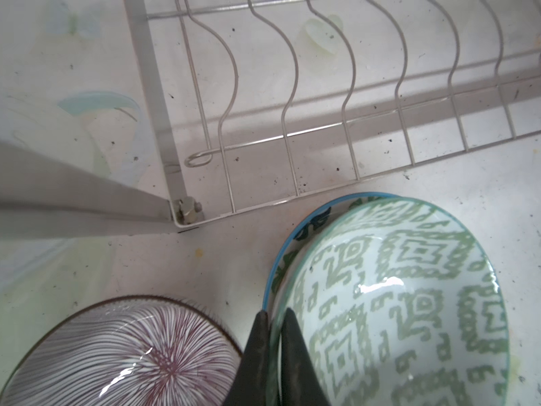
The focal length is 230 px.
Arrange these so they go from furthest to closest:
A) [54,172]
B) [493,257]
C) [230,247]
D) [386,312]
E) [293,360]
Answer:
1. [493,257]
2. [230,247]
3. [386,312]
4. [293,360]
5. [54,172]

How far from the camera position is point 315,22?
0.185 m

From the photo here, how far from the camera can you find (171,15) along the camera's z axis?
6.92 inches

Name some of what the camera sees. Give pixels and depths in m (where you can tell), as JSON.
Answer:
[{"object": "purple striped bowl", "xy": [124, 354], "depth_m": 0.141}, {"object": "blue-rimmed bowl", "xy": [298, 235]}, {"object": "green geometric bowl", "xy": [398, 299], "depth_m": 0.132}]

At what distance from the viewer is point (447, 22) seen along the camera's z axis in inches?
7.72

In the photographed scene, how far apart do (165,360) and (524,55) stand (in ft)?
1.234

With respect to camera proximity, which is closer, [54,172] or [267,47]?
[54,172]

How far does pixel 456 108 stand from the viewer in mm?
188

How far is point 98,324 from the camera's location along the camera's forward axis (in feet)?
0.383

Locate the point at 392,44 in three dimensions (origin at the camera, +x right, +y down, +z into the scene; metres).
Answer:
(0.105, -0.127, 0.189)

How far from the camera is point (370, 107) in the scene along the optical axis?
0.183m

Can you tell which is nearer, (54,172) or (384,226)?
(54,172)

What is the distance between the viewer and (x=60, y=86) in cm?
16.8

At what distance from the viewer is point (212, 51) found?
0.578ft

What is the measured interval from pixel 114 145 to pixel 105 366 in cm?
13.2

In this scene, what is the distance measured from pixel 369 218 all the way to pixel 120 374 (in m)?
0.167

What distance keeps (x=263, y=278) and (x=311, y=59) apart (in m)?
0.165

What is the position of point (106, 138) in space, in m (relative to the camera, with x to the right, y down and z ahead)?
(-0.119, -0.044, 0.167)
